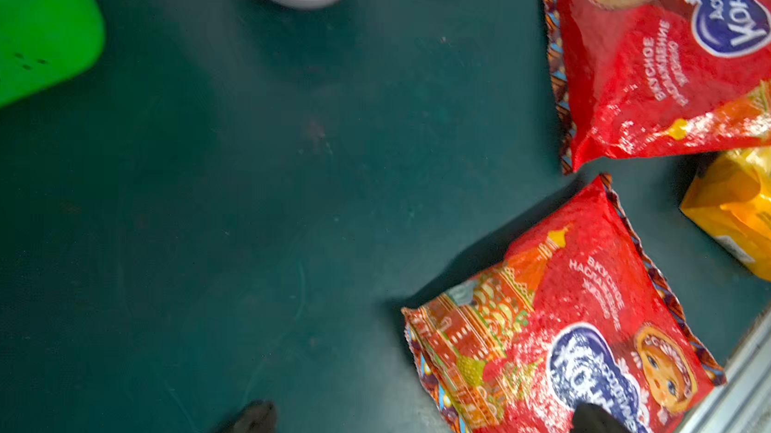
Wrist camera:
To sit at the horizontal centre of the frame, the red candy bag at pixel (563,330) should move left.
Compared with the green basket at pixel (61,26), the red candy bag at pixel (563,330) sits to the right in the photo.
Sliding the red candy bag at pixel (563,330) over to the green basket at pixel (61,26) would move it in the image in this vertical direction: up.
